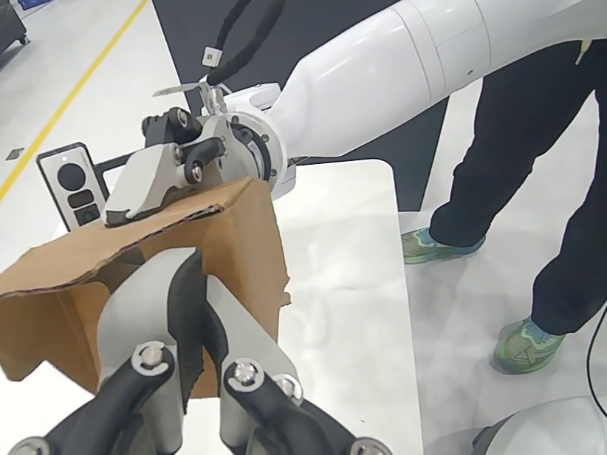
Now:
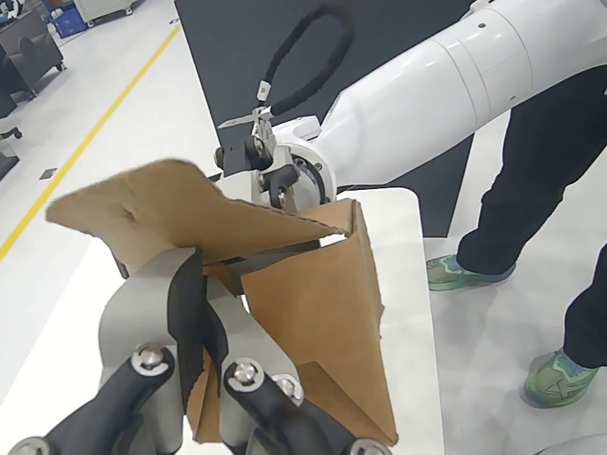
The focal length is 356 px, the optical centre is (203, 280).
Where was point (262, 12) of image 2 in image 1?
out of view
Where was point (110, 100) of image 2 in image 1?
[78, 75]
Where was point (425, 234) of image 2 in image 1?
[400, 208]
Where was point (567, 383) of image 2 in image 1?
[535, 350]
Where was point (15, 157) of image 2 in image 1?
out of view
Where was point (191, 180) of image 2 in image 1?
moved
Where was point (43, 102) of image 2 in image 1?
[6, 78]
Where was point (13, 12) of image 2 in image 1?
out of view
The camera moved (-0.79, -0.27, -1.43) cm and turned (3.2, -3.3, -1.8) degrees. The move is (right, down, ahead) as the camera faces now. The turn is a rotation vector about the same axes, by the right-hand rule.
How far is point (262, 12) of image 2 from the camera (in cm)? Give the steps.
Match in image 1: out of view, so can't triangulate
Depth ≈ 82.9 cm
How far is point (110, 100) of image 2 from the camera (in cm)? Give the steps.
Match in image 1: (78, 75)
Lens distortion: small
Without the rotation = (78, 75) rotated by (-3.2, 3.3, 1.8) degrees = (110, 101)
Shift in y = 101 - 100 = 1 px, too small to triangulate
Depth ≈ 301.3 cm
